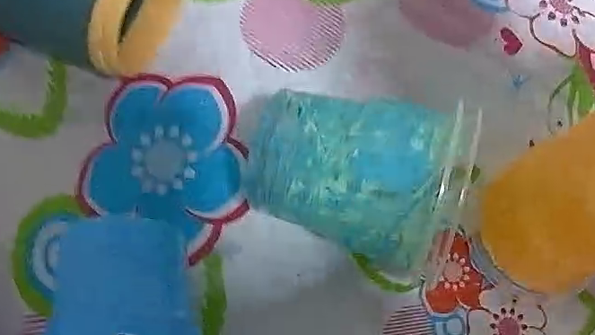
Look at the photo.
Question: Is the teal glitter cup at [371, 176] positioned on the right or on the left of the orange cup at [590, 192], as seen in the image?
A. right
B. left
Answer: B

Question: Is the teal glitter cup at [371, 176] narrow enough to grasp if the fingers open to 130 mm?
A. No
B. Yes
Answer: B

